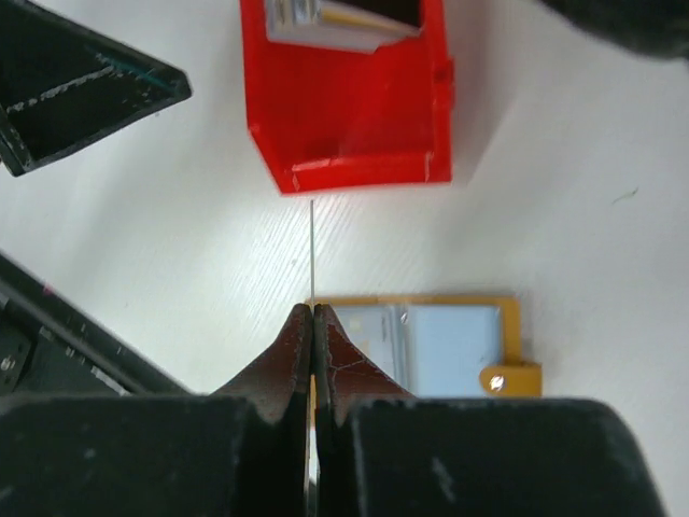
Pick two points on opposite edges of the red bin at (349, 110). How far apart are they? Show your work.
True size ≈ 12.1 cm
Edges: (246, 98), (453, 86)
Size in pixels = sqrt((453 - 246)^2 + (98 - 86)^2) = 207 px
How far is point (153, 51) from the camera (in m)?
0.39
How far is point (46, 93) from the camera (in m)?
0.19
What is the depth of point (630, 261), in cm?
30.1
